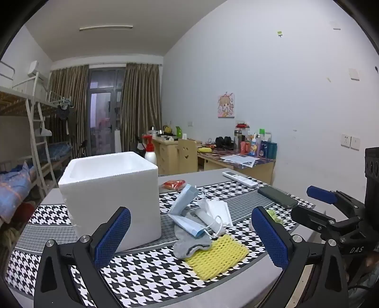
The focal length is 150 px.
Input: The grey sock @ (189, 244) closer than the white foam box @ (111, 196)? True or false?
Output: false
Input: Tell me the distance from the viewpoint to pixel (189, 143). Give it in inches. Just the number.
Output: 52.5
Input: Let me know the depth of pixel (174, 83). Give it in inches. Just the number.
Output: 112.8
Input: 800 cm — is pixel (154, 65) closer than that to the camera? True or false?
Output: true
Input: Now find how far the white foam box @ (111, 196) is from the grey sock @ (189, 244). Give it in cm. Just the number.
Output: 17.1
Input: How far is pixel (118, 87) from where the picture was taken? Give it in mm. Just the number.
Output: 3187
